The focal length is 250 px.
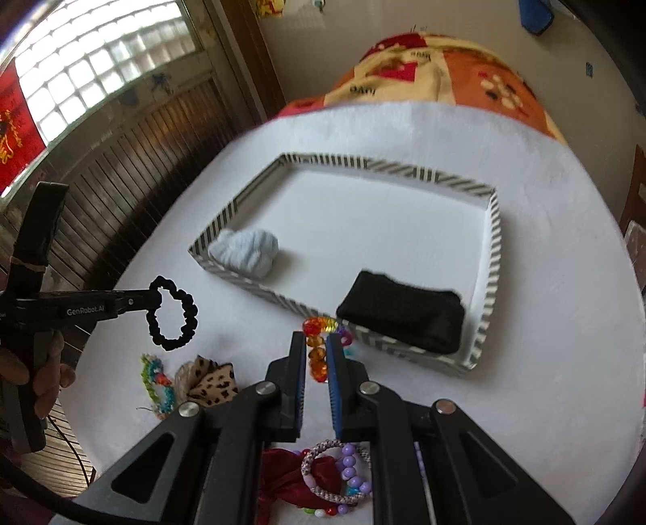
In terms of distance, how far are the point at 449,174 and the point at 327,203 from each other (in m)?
0.168

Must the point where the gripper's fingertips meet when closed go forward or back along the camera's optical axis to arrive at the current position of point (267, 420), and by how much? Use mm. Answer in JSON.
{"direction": "back", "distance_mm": 61}

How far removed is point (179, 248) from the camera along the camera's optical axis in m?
0.357

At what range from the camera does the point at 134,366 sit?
249 mm

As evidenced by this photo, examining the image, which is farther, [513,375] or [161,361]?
[161,361]

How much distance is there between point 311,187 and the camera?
1.164 ft

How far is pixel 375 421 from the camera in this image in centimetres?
6.5

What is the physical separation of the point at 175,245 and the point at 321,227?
0.244 metres

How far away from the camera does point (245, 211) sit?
1.140 feet

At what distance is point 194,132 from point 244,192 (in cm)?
39.4

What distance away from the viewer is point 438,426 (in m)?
0.057

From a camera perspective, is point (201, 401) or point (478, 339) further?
point (201, 401)

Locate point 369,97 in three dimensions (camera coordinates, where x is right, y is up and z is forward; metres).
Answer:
(0.112, 0.349, 0.383)

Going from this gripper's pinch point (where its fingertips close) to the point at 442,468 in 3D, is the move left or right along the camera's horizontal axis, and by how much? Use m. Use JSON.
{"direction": "right", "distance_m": 0.034}

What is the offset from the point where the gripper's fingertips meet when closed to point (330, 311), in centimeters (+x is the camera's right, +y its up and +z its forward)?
(1.6, 0.2, 10.5)

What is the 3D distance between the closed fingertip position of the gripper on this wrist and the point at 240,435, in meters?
0.077

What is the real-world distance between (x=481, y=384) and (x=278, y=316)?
205 millimetres

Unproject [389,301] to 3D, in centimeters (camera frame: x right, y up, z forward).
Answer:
(6.4, -2.2, 19.6)

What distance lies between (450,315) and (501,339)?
7.0cm

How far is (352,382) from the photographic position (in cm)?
8.4

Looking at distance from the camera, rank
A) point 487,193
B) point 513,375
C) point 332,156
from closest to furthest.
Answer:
point 513,375, point 487,193, point 332,156

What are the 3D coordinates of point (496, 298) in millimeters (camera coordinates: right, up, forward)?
(185, -23, 197)

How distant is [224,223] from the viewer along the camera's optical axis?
32.4cm

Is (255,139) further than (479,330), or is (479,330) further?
(255,139)

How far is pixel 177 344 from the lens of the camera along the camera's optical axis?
0.709 ft

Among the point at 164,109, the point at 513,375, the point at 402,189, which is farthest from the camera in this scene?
the point at 164,109

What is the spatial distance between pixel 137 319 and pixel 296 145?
396 millimetres
